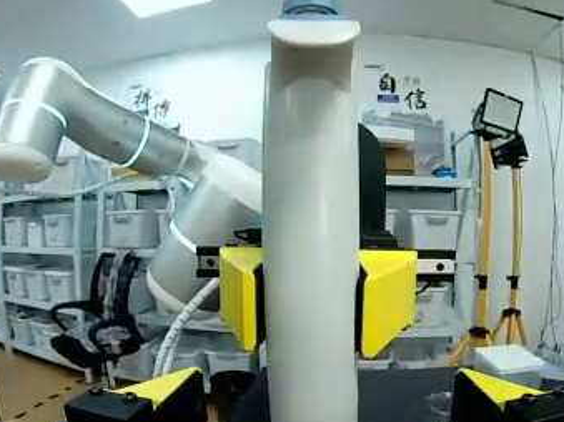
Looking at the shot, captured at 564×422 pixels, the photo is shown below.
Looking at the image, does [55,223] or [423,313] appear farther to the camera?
[55,223]

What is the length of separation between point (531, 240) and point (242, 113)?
234.7 cm

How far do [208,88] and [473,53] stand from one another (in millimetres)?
2113

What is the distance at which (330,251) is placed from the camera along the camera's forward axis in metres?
0.077

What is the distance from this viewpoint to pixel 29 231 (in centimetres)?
235.4

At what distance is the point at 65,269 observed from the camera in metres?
2.265

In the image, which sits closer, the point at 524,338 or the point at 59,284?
the point at 524,338

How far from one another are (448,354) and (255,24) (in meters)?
2.732

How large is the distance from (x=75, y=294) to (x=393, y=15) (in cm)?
299.3

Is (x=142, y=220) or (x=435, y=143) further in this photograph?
(x=435, y=143)

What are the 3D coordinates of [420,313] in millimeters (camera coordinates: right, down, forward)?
(740, 547, 1731)

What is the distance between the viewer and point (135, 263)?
1803mm

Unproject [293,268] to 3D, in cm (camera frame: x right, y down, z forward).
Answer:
(0.3, 1.3, 7.7)

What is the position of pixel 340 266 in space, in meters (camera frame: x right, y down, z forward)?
(0.013, 0.012, 0.077)

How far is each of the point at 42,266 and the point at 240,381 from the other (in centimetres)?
202.3

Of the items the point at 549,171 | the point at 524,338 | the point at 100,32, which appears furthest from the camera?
the point at 100,32

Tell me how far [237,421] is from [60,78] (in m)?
0.590

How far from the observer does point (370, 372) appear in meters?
0.665

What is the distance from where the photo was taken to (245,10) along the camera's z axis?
2.256 meters

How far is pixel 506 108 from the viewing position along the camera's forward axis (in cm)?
154.4

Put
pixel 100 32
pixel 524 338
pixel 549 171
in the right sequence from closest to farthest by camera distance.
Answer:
pixel 524 338, pixel 549 171, pixel 100 32

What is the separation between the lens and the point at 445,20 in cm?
210.9

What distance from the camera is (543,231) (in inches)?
81.37
